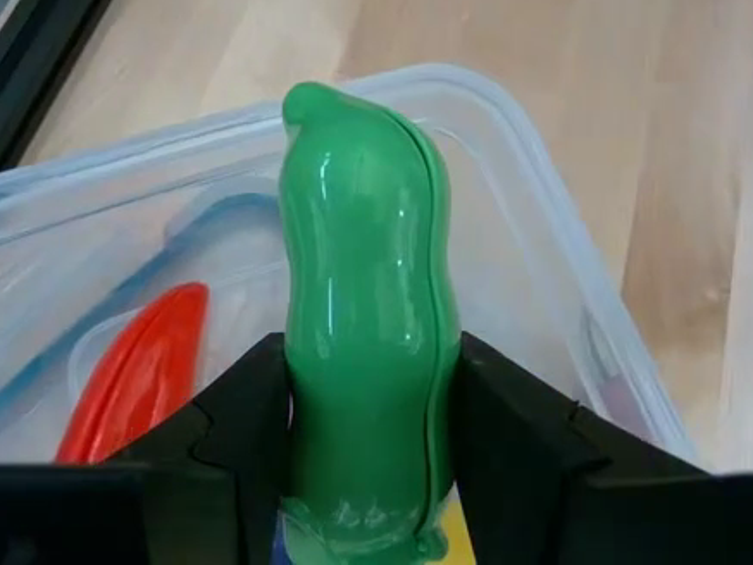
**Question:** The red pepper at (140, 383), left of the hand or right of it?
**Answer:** left

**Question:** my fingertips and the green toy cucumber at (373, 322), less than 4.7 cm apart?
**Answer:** yes

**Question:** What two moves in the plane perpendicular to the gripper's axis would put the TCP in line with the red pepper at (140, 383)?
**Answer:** 5.9 cm left and 3.0 cm down

